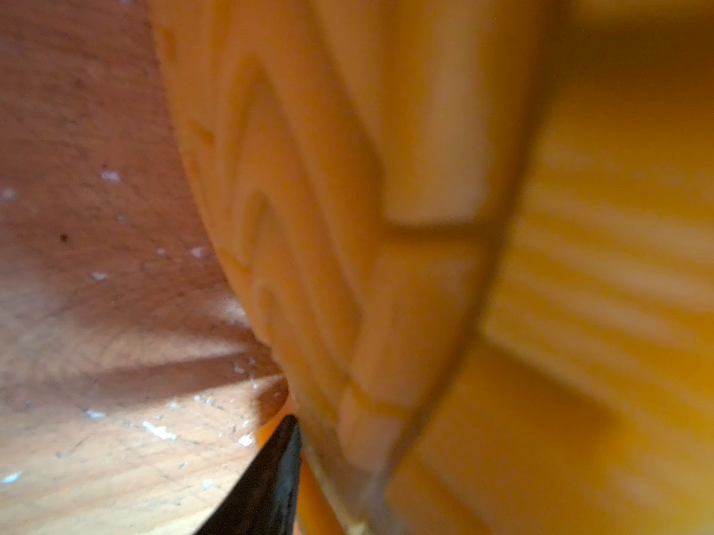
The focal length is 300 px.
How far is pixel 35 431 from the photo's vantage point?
0.080m

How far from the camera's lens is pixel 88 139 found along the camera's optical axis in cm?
6.0

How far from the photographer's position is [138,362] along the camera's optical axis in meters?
0.084

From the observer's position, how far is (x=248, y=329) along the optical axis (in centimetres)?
9.6

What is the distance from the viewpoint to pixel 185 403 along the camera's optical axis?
0.097 metres

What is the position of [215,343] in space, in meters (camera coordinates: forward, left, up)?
(0.093, 0.042, -0.021)

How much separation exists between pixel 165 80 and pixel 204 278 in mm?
44

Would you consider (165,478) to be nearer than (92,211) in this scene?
No

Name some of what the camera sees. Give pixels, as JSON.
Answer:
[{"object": "sole", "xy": [354, 231]}]

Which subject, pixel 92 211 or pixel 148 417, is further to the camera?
pixel 148 417

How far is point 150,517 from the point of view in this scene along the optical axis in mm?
111

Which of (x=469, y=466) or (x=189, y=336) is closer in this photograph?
(x=469, y=466)

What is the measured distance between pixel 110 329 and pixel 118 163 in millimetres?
39

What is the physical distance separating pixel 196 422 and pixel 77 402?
32 mm

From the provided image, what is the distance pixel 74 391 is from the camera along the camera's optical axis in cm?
8.0

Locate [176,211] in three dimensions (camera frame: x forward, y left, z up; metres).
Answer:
(0.072, 0.042, 0.013)

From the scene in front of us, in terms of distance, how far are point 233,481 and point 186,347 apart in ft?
0.223

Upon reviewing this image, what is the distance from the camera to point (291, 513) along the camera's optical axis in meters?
0.082
